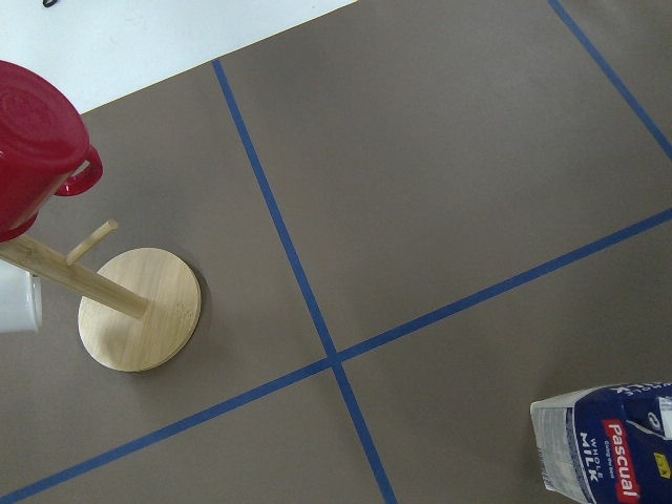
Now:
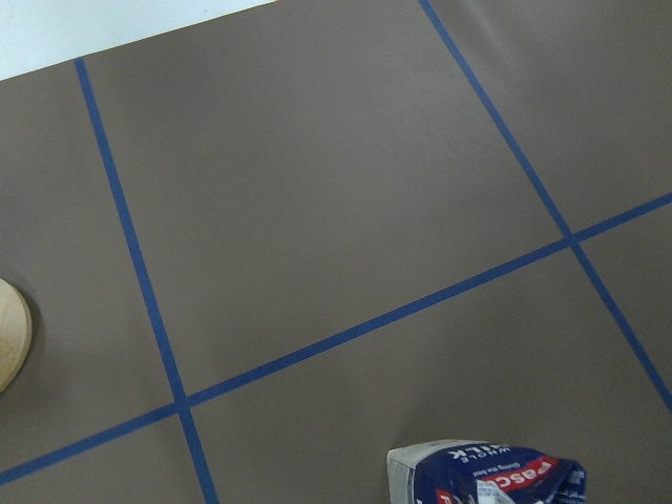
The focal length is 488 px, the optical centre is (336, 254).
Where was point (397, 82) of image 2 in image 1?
[511, 54]
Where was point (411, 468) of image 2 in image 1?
[568, 408]
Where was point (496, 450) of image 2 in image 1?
[660, 385]
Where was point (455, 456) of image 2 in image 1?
[618, 391]
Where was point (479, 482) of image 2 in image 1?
[661, 399]
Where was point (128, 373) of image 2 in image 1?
[285, 332]
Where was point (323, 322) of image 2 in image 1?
[458, 284]
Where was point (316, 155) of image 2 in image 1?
[438, 130]
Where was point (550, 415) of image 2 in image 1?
out of view
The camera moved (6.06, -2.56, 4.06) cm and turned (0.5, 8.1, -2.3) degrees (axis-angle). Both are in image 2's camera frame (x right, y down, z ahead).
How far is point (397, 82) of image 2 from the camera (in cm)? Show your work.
Same point in image 1: (511, 54)
Lens distortion: small
Corrected for the turn = (511, 54) rotated by (-0.5, -8.1, 2.3) degrees = (443, 72)
Parallax in x = 443 - 397 = 46 px
Pixels from centre = 443 - 336 = 107 px
Depth = (focal length * move right - pixels from centre * move ahead) / parallax = (488 * 6.06 - 107 * 4.06) / 46 = (2957.28 - 434.42) / 46 = 2522.86 / 46 = 54.8 cm
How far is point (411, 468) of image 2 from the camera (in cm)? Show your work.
Same point in image 1: (568, 408)
Lens distortion: small
Corrected for the turn = (568, 408) rotated by (-0.5, -8.1, 2.3) degrees = (483, 412)
Parallax in x = 483 - 411 = 72 px
Pixels from centre = 483 - 336 = 147 px
Depth = (focal length * move right - pixels from centre * move ahead) / parallax = (488 * 6.06 - 147 * 4.06) / 72 = (2957.28 - 596.82) / 72 = 2360.46 / 72 = 32.8 cm
